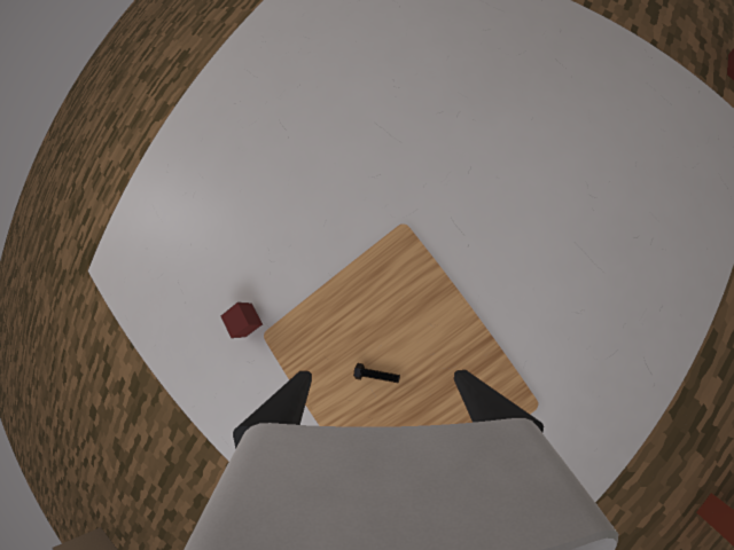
How much should the claw move across and up or down to aim at the spot at <358, 211>? A rough figure will do.
Left: 2 cm / up: 9 cm.

Which way should I jog the tool to line it up with the block, left or right?
Left.

lateral delta fingertips to the spot at <624, 358>
A rough figure will do.
Right: 32 cm.

Left or right of the claw is the spot at <219, 339>?
Left.

